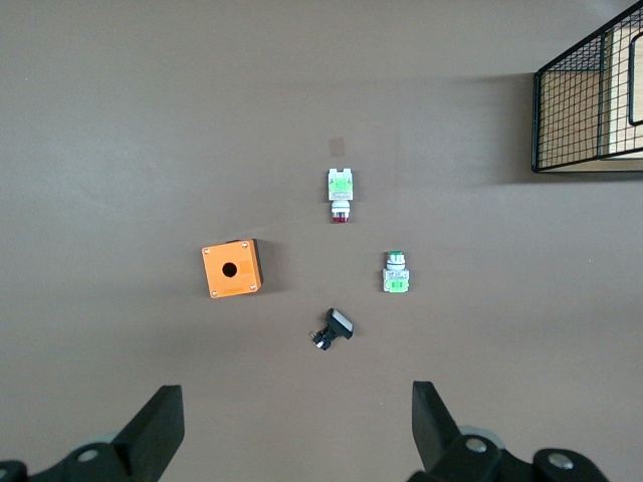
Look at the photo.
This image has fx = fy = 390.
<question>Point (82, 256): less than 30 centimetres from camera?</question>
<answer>No.</answer>
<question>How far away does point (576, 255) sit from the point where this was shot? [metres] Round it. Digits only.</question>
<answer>0.64</answer>
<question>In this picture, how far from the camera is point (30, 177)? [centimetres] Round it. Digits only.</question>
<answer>62</answer>
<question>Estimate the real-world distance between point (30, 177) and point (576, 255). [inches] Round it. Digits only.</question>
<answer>35</answer>
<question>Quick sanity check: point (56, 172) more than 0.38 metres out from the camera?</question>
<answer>Yes.</answer>
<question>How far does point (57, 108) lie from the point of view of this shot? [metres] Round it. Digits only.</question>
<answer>0.61</answer>
